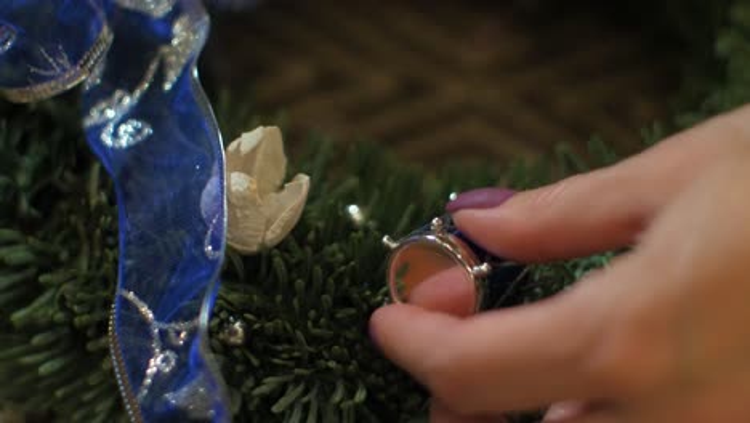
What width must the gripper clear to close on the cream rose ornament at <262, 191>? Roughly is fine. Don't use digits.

two centimetres

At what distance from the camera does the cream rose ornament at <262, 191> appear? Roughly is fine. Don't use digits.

thirty-five centimetres

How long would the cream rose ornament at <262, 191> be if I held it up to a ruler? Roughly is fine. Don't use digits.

three centimetres

